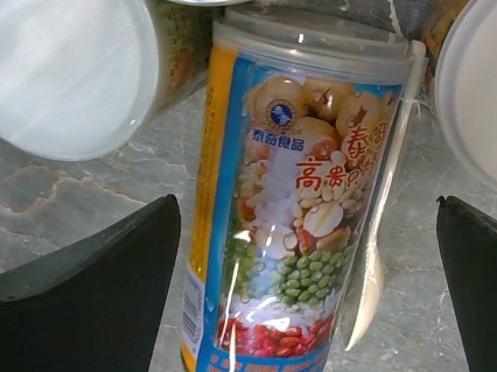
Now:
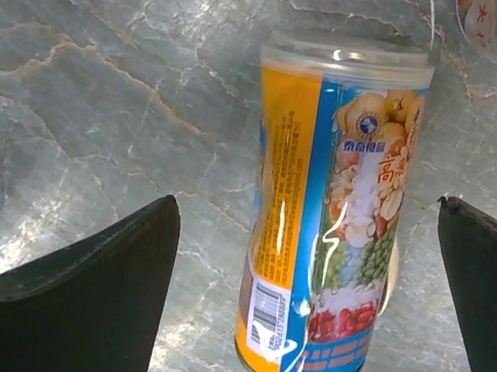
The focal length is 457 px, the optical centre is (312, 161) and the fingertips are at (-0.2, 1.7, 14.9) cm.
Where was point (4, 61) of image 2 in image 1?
[15, 204]
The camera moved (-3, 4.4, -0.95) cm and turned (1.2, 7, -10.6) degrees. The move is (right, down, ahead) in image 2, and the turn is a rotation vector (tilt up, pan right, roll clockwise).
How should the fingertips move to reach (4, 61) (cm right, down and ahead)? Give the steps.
In image 1: (15, 204)
Lens distortion: small
Without the rotation = (15, 204) rotated by (-1.2, -7, 10.6) degrees = (-76, 152)
Shift in y = 152 - 61 = 91 px
Pixels from centre = 152 - 161 = -9 px
Depth = (focal length * move down - pixels from centre * move ahead) / shift = (457 * 4.4 - (-9) * (-0.95)) / 91 = (2010.8 - 8.55) / 91 = 2002.25 / 91 = 22.0 cm
Right of the camera: about -15.0 cm
Down from the camera: about -4.9 cm
From the fingertips = (right, down, depth) - fingertips = (-15.0, -4.9, 22.0) - (-0.2, 1.7, 14.9) = (-14.8, -6.6, 7.1) cm
Would the fingertips close on that exact spot? no
